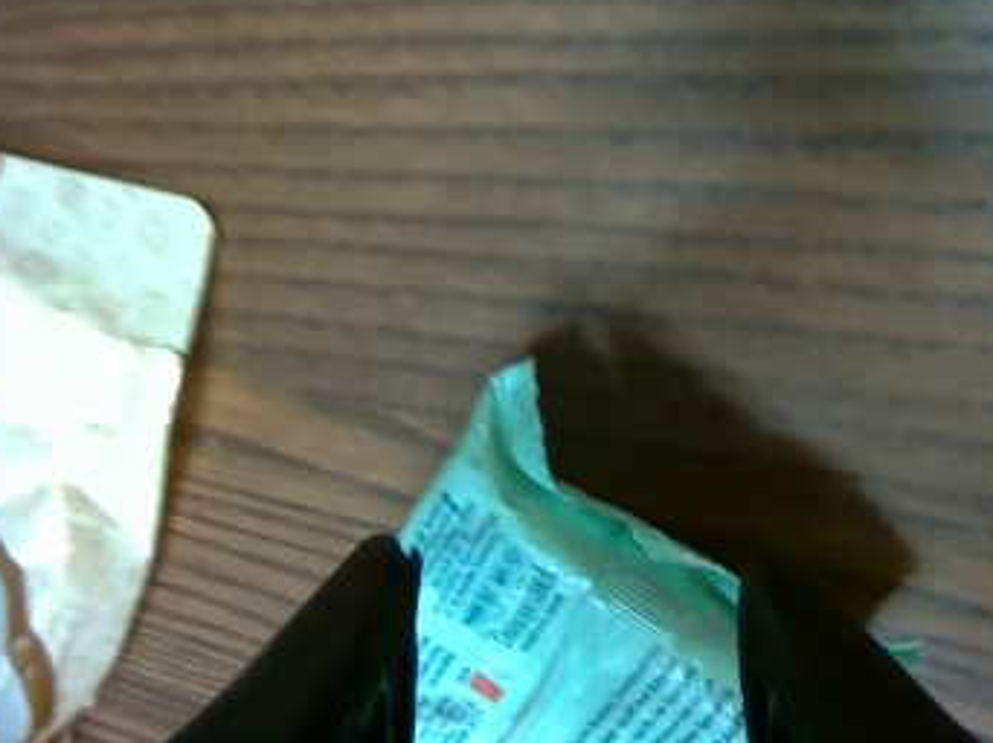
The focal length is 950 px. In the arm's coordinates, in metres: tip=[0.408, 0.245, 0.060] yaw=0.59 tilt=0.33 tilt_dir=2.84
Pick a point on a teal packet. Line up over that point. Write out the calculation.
Teal packet: pixel (573, 610)
Spot straight below the gripper: (685, 388)
Gap right in the image ~ -0.011 m
Gap up in the image ~ -0.022 m
Image right, in the arm's axes = (cos(yaw), sin(yaw)) = (cos(0.59), sin(0.59)) = (0.831, 0.556)
Image up, in the arm's axes = (-sin(yaw), cos(yaw)) = (-0.556, 0.831)
Move = gap right * image right + gap up * image up = -0.011 * (0.831, 0.556) + (-0.022) * (-0.556, 0.831) = (0.003, -0.024) m
Target = tip + move = (0.408, 0.245) + (0.003, -0.024) = (0.411, 0.221) m
Distance to move = sqrt(0.003**2 + (-0.024)**2) = 0.024 m
Lined up already (within 0.02 m)? 0.024 >= 0.02, so no
